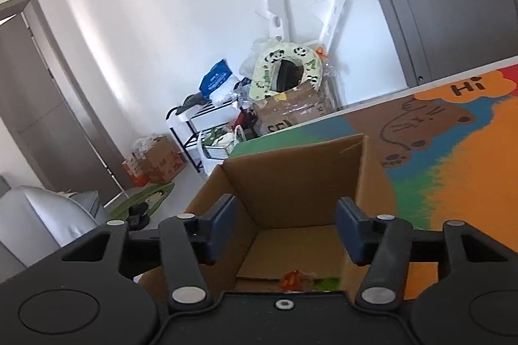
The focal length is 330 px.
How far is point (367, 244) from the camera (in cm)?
9.0
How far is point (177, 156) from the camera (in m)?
2.50
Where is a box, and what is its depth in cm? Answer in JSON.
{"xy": [300, 104], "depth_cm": 173.7}
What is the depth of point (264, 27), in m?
1.90
